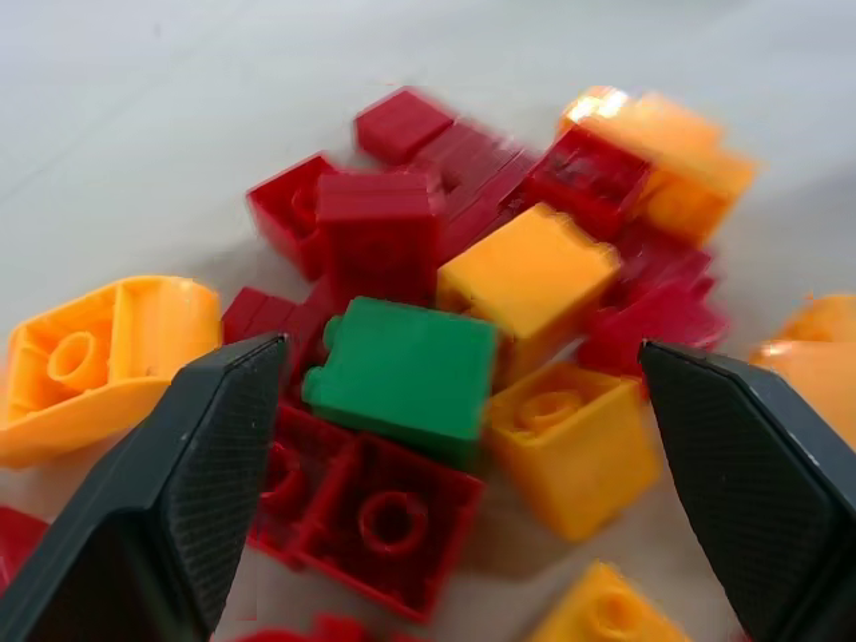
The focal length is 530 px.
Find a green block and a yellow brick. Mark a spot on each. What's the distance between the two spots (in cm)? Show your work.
Green block: pixel (405, 375), depth ≈ 11.7 cm
Yellow brick: pixel (602, 609), depth ≈ 10.4 cm
Offset across the image ≈ 6.1 cm
Depth offset = 11.7 - 10.4 = 1.3 cm
Distance = √(offset across the image² + depth offset²) = √(6.1² + 1.3²) = 6.2 cm
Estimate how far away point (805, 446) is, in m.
0.063
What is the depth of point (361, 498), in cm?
12.0
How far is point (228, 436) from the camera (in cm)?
7.3
